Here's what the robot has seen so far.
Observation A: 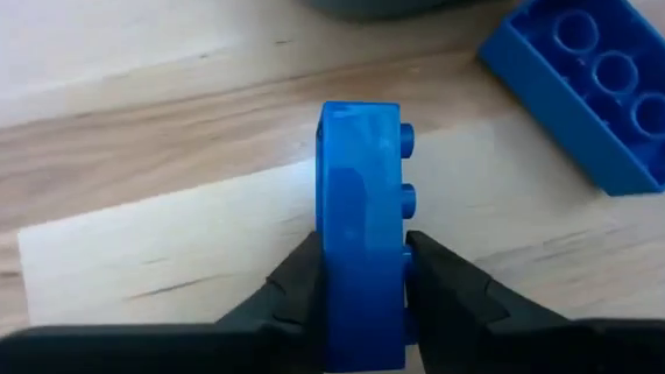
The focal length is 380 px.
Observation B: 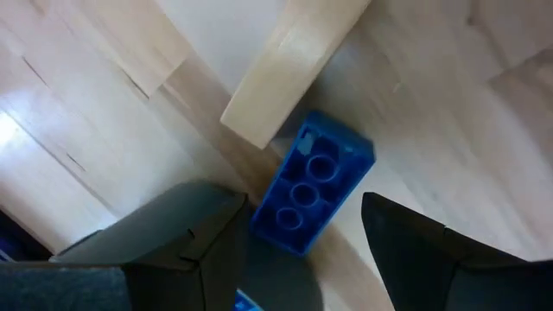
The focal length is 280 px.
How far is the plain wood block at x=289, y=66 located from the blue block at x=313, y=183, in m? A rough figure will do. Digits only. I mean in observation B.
0.05
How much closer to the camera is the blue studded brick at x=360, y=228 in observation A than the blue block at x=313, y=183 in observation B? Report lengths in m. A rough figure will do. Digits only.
0.03
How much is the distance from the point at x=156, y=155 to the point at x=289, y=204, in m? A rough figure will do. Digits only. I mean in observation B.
0.09
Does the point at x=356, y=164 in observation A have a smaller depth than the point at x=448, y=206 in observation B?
yes
